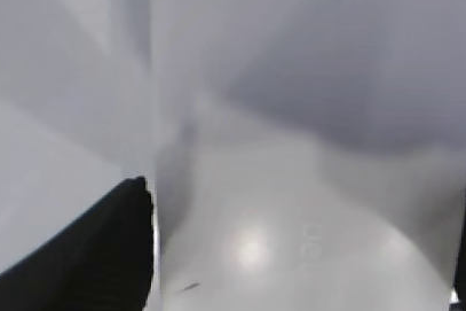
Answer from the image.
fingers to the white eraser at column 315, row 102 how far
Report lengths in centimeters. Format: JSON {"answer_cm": 3}
